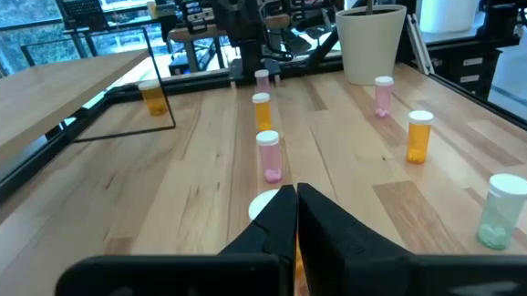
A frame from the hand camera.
Suppose the white pot at (369,33) and the white cap at (510,185) traded containers that were each made to measure. Which would end up with spare room, the white pot at (369,33) or the white cap at (510,185)?
the white cap

In photo terms, if a rope tied to the white cap at (510,185) is pulled rightwards, does the white cap at (510,185) move away from the centre or toward the centre?
away from the centre

Claim one: the white cap at (510,185) is longer than the white pot at (369,33). Claim two: the white cap at (510,185) is shorter than the white pot at (369,33). Which one can be rejected, claim one or claim two?
claim one

If the white cap at (510,185) is the target, which direction of camera turn would worsen the aim, right or left?
left

